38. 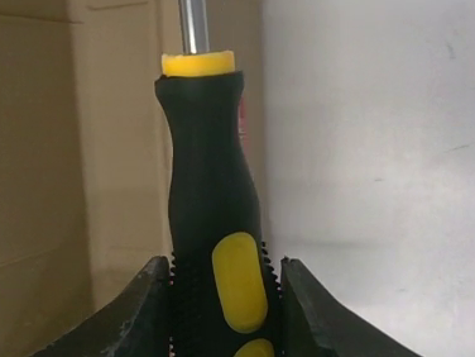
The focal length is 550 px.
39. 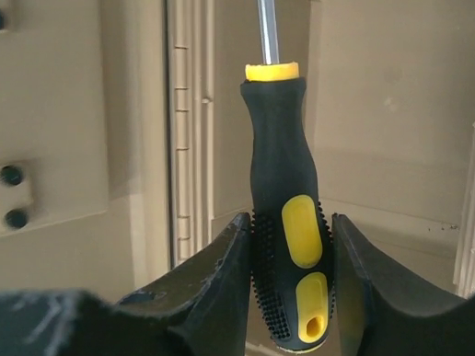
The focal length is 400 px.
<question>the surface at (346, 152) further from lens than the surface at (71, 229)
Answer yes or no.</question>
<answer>Yes.</answer>
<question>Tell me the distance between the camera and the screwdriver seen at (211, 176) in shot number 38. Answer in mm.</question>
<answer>123</answer>
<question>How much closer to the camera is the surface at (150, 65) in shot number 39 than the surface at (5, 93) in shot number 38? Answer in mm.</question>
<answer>127</answer>
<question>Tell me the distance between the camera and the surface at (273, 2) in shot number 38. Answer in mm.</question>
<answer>434</answer>
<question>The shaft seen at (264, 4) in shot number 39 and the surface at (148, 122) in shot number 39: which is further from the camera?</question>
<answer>surface at (148, 122) in shot number 39</answer>
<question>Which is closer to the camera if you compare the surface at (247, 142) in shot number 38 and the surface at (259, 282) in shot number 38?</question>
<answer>surface at (259, 282) in shot number 38</answer>
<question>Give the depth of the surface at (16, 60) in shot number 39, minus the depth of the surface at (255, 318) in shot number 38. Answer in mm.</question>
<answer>130</answer>
